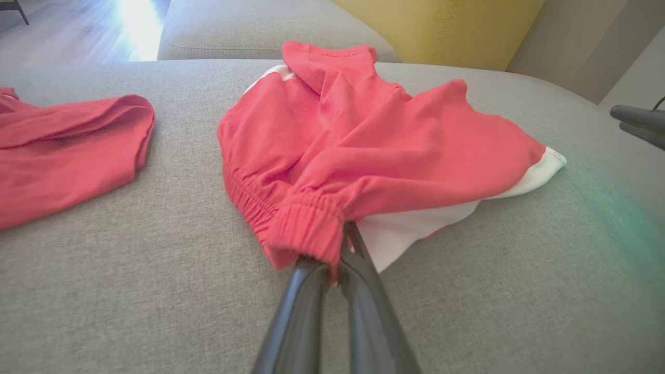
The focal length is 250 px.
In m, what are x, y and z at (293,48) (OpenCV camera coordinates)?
(-0.050, -0.192, 0.321)

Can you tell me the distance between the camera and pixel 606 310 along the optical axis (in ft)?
0.568

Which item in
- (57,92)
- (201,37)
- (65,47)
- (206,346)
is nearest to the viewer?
(206,346)

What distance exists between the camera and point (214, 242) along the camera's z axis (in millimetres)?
148

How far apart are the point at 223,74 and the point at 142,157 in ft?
0.559

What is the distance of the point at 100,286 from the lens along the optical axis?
4.85 inches

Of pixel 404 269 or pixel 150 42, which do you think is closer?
pixel 404 269

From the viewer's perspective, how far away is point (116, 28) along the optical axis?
143.5cm

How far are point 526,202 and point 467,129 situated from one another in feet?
0.279

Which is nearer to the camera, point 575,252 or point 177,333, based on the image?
point 177,333

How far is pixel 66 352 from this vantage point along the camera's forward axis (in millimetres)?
105

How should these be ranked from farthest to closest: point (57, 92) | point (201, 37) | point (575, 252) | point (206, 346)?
point (201, 37) > point (57, 92) > point (575, 252) > point (206, 346)

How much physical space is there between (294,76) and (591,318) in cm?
32.8

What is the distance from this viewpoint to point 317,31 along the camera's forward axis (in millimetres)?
575

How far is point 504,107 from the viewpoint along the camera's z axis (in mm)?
340

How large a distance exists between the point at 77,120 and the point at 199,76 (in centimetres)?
14.4

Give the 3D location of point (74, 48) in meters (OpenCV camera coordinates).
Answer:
(-1.296, -0.754, 1.183)

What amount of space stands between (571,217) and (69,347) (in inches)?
13.74

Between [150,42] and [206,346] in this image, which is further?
[150,42]

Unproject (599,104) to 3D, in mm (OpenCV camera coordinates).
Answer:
(832, -294, 747)

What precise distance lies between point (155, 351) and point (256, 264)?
0.196 ft

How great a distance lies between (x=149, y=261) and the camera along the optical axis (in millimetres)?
135

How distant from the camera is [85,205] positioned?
14.8 cm
